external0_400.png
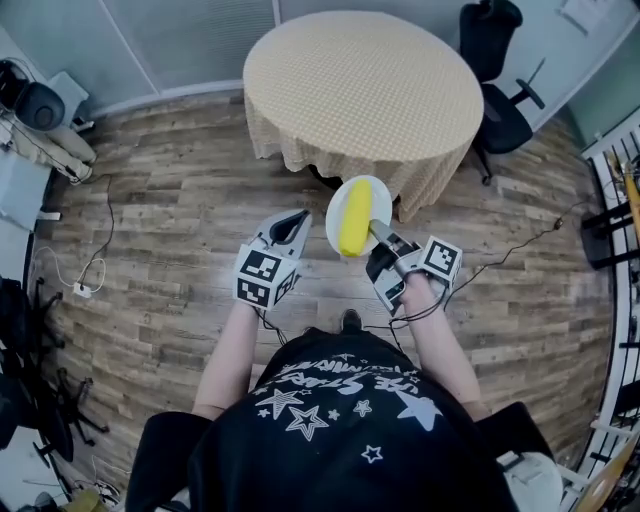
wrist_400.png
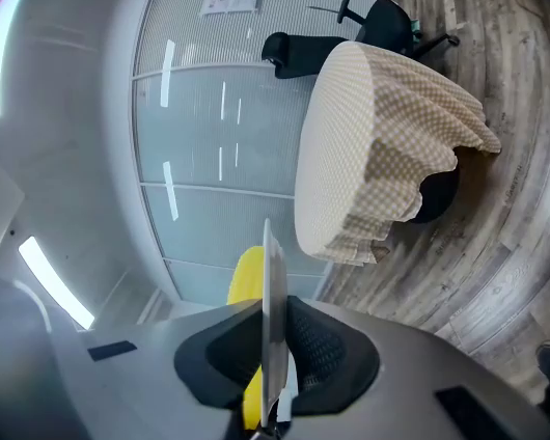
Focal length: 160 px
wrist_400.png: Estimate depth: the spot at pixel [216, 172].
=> 133.9 cm
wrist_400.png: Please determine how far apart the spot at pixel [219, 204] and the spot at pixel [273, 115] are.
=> 94.4 cm
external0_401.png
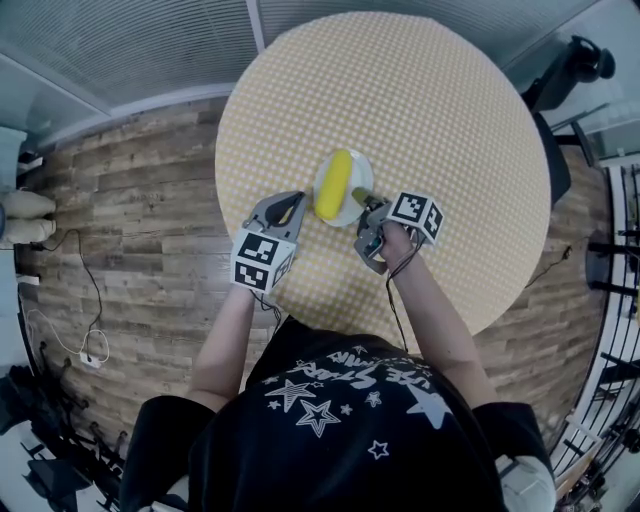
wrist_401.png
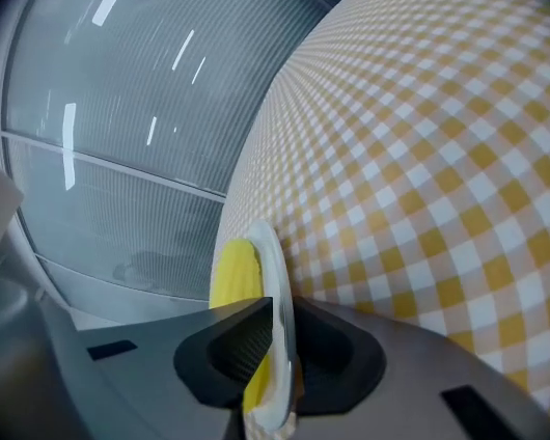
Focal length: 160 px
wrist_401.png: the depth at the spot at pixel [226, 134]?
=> 59.5 cm
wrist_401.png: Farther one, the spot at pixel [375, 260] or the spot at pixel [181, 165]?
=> the spot at pixel [181, 165]
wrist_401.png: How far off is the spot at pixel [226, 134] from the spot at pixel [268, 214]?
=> 56.9 cm
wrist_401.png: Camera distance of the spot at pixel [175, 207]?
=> 72.0 cm
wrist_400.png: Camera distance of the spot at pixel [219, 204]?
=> 149.6 cm
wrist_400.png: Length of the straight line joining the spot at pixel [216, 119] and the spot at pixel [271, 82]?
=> 52.3 cm
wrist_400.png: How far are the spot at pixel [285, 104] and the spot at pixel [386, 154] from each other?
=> 109.9 cm
